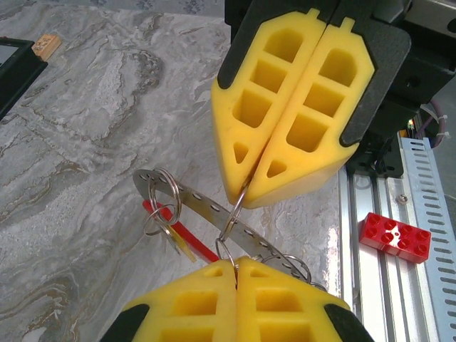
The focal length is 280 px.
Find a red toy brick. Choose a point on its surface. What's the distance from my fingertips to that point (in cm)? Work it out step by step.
Where the fingertips would meet: pixel (235, 276), depth ≈ 9.3 cm
Red toy brick: pixel (402, 240), depth ≈ 29.3 cm
Ahead = object depth − fingertip depth = 29.3 − 9.3 = 20.0 cm
Right of the fingertips ≈ 18.0 cm
Down from the fingertips ≈ 3.8 cm
Total distance = √(ahead² + right² + down²) = √(20.0² + 18.0² + 3.8²) = 27.2 cm
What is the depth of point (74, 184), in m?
0.36
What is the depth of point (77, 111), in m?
0.42
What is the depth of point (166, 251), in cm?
31.0
